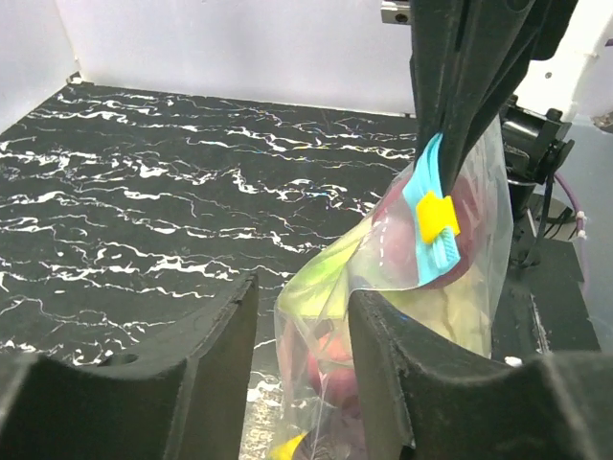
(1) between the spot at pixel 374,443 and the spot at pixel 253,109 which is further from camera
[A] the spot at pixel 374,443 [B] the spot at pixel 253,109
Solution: [B] the spot at pixel 253,109
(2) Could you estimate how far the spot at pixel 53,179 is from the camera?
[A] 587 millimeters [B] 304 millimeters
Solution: [A] 587 millimeters
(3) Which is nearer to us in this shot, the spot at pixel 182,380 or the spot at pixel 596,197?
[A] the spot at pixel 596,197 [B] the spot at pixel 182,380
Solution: [B] the spot at pixel 182,380
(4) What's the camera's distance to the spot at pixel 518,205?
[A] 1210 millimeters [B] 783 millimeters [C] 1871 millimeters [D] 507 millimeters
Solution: [D] 507 millimeters
